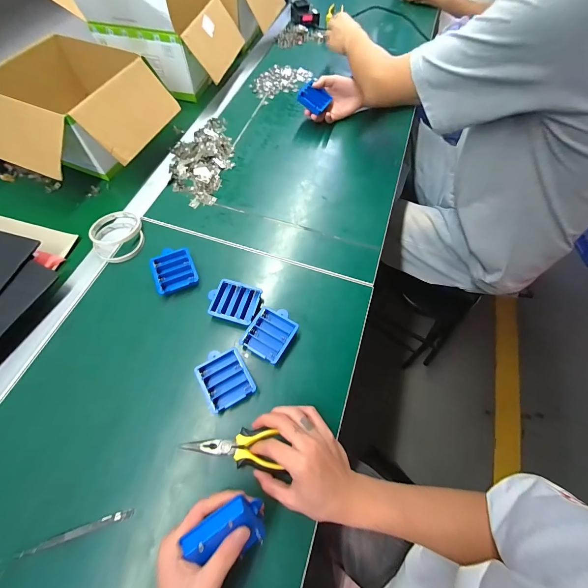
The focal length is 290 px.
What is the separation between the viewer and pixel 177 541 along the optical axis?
27.7 centimetres

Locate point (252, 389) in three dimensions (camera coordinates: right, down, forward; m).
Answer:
(-0.057, 0.131, 0.401)

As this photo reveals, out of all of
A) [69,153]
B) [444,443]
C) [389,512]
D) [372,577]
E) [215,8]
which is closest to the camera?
[389,512]

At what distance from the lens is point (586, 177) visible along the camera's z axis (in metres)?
0.513

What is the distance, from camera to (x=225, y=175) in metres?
0.612

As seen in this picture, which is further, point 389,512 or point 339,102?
point 339,102

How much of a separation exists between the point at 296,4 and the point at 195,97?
19.69 inches

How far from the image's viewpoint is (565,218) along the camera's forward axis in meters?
0.576

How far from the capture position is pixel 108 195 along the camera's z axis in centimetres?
59.7

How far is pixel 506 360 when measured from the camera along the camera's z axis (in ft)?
4.161

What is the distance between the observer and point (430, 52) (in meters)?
0.483

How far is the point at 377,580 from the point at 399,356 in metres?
0.931

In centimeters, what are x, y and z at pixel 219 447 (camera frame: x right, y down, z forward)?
(-9.3, 19.1, 36.4)

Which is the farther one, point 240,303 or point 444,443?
point 444,443

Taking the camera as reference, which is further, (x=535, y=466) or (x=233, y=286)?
(x=535, y=466)

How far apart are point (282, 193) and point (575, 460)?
1374 millimetres

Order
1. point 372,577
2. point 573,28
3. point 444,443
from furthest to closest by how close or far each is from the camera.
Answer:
point 444,443 > point 372,577 > point 573,28

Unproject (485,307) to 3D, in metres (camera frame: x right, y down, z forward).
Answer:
(0.860, 0.061, 1.316)

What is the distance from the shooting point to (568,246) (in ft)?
2.066

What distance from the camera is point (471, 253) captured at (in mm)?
675

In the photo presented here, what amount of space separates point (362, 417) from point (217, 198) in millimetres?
1122

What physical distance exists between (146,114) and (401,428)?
1.279 m

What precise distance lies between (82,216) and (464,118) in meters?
0.741
